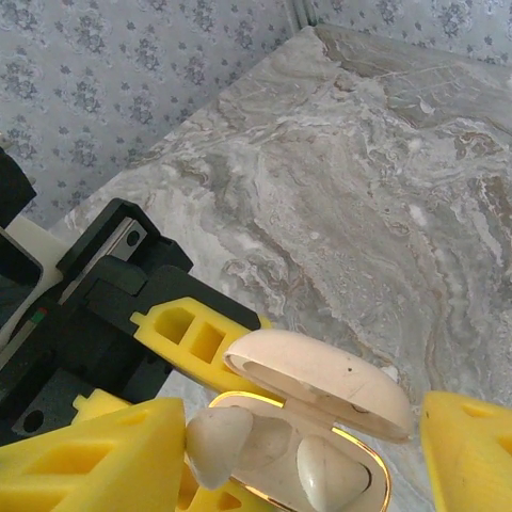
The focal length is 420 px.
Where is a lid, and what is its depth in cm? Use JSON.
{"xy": [297, 367], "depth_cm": 9.9}
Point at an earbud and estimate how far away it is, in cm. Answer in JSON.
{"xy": [323, 490], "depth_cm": 9.8}
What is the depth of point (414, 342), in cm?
37.0
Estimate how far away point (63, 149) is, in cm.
63.6
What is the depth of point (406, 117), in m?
0.54
